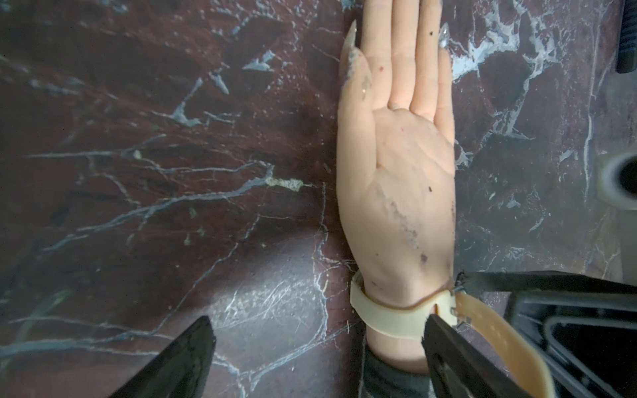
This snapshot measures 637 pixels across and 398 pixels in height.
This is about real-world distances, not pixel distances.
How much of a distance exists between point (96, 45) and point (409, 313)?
175mm

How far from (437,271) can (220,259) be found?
0.368 ft

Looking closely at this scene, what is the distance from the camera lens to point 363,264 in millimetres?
118

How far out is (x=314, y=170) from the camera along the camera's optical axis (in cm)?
12.7

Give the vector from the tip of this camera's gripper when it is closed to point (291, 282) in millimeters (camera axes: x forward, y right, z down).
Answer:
(33, -15, -5)

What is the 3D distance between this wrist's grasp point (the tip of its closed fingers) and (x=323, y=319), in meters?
0.05

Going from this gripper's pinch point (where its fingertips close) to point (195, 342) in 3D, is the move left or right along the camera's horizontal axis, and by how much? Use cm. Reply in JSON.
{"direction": "left", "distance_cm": 4.4}

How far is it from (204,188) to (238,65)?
0.184 ft

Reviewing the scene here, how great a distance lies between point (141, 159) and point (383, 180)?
0.349ft

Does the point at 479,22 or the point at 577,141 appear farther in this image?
the point at 577,141

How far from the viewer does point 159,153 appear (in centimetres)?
9.5

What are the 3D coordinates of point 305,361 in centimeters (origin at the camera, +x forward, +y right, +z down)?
(13.9, -0.7, 9.5)

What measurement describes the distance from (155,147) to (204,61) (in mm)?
41

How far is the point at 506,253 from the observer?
0.23 meters

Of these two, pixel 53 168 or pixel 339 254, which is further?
pixel 339 254

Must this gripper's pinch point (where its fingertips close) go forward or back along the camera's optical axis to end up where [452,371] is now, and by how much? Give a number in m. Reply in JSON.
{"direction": "back", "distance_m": 0.019}

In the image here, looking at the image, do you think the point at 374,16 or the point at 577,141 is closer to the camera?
the point at 374,16

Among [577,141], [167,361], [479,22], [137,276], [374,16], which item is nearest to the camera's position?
[167,361]

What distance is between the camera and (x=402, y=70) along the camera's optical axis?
124 millimetres

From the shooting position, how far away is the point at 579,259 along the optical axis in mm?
314

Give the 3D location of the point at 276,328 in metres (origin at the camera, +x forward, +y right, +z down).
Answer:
(0.128, -0.023, 0.070)

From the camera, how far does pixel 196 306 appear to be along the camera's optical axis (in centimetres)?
10.8

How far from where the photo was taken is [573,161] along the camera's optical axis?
0.27 metres

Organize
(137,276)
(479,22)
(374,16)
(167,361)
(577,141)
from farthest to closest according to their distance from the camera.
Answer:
1. (577,141)
2. (479,22)
3. (374,16)
4. (137,276)
5. (167,361)

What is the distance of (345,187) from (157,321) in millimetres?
105

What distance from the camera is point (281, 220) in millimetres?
122

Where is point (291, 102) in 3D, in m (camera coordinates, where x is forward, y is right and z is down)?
(0.117, -0.013, -0.047)
